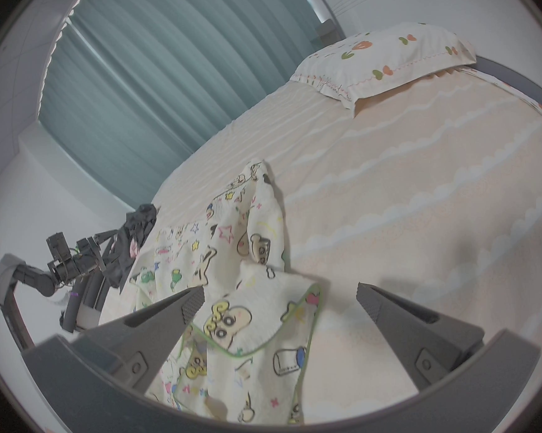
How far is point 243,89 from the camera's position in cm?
111.3

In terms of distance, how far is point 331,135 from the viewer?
0.831 feet

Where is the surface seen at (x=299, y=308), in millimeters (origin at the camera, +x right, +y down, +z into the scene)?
(23, 75, 121)

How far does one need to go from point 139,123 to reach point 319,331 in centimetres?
206.8

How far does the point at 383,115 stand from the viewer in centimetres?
20.5

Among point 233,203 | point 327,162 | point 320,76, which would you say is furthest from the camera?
point 320,76

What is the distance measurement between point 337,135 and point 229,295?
280mm

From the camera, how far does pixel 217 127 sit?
4.447 ft

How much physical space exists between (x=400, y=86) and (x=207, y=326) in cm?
48.1

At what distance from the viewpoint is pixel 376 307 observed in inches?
2.69

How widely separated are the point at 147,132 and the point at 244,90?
1097 mm

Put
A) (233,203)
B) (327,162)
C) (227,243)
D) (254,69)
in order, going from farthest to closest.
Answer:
(254,69) → (233,203) → (327,162) → (227,243)

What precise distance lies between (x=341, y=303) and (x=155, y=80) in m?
1.85

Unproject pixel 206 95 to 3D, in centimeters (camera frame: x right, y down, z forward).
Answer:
(-56.5, -103.5, 112.7)

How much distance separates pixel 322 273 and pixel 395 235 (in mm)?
74

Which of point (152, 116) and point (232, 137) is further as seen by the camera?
point (152, 116)

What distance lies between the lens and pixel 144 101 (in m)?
1.07

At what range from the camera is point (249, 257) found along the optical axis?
0.19 metres

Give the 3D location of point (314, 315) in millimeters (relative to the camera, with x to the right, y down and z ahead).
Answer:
(36, 84, 122)

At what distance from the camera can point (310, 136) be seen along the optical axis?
290mm

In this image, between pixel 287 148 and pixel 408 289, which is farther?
pixel 287 148

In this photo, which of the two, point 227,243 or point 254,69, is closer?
point 227,243

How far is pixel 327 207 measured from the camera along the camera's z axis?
0.18 metres
